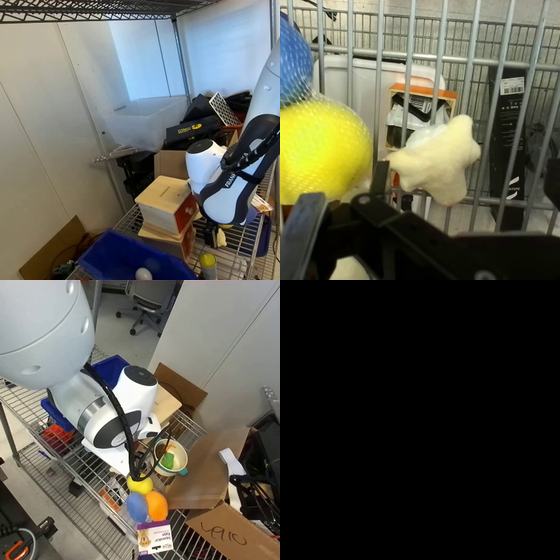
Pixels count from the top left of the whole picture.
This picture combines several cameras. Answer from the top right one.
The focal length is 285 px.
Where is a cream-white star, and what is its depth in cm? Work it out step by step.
Location: (437, 159)
Endpoints: (399, 179), (481, 151)
Size in pixels = sqrt((481 - 399)^2 + (179 - 151)^2) = 87 px
Actual size: about 5.8 cm
Depth = focal length * actual size / size in pixels = 285 * 5.8 / 87 = 19.0 cm
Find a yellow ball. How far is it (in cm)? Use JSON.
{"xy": [307, 151], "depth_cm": 16.2}
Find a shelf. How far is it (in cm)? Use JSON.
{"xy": [454, 60], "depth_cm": 19.1}
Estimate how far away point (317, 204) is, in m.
0.108
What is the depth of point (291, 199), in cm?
17.2
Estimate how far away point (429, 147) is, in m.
0.177
